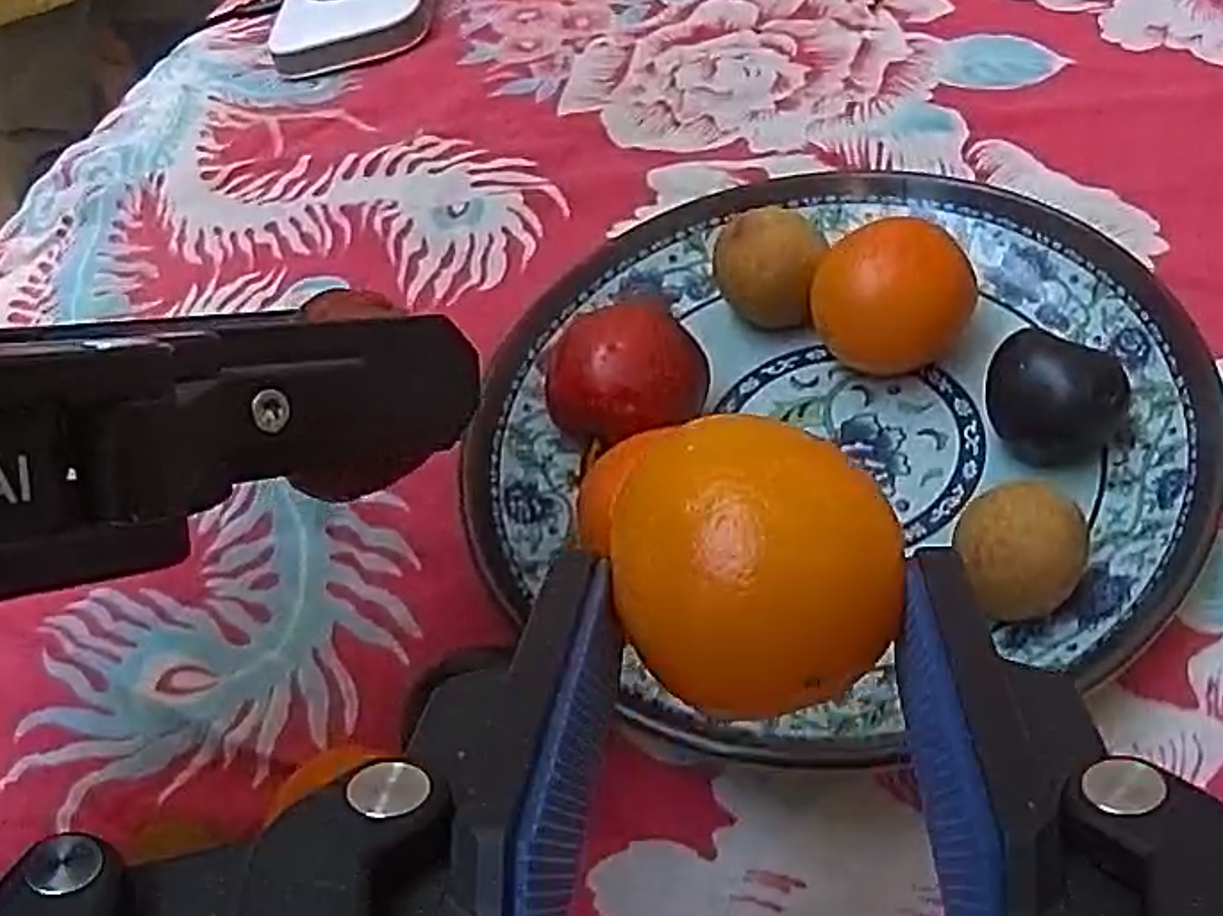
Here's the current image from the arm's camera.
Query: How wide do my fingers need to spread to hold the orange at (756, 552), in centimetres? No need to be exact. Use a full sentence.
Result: In reality, the orange at (756, 552) is 3 centimetres wide.
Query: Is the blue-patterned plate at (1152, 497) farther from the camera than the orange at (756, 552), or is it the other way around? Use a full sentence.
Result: Of the blue-patterned plate at (1152, 497) and the orange at (756, 552), the one with the larger depth is the blue-patterned plate.
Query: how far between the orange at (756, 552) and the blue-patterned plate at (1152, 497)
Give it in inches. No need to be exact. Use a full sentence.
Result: A string stretched from the orange at (756, 552) to the blue-patterned plate at (1152, 497) would measure 4 inches.
